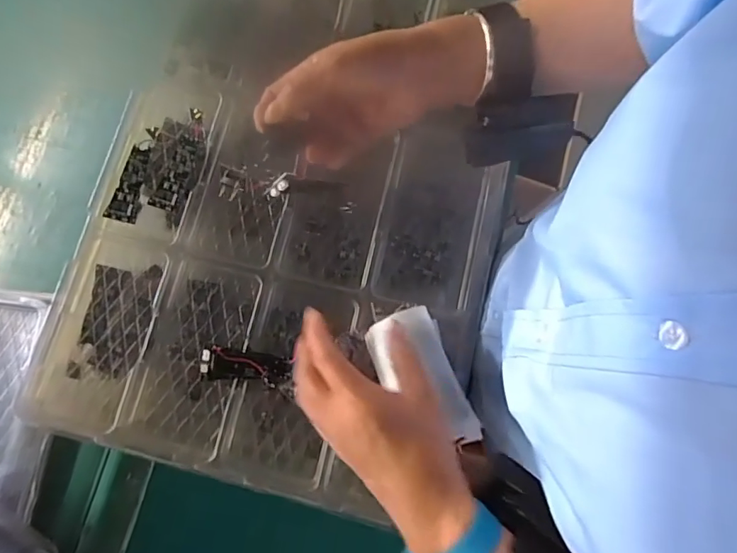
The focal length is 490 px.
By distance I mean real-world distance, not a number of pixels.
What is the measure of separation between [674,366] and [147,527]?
0.831 m

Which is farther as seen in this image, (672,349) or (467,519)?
(467,519)

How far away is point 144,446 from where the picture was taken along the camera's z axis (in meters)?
0.449

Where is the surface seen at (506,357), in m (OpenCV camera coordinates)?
(0.086, 0.050, 0.324)

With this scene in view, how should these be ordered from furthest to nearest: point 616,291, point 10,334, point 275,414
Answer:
point 10,334 → point 275,414 → point 616,291

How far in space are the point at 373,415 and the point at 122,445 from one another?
0.878 ft

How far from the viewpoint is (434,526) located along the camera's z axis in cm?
30.3

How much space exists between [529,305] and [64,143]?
586mm

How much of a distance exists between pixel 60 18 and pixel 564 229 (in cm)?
85.6

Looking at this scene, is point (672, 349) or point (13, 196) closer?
point (672, 349)

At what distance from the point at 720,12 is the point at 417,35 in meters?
0.162

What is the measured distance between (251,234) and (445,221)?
0.653ft

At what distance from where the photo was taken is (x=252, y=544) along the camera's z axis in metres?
0.837

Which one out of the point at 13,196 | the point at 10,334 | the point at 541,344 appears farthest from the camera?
the point at 13,196

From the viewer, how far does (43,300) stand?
510mm

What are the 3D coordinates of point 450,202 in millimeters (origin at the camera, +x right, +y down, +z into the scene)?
(82, -76, 502)

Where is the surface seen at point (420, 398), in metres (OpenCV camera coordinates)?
(0.033, 0.079, 0.332)

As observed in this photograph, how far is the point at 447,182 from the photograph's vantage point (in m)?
0.499

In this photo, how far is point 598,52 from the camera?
0.330 m

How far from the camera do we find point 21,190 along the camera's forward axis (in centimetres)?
57.1

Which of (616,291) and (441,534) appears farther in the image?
(441,534)

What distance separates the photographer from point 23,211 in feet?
1.891

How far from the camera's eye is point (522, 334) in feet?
1.045
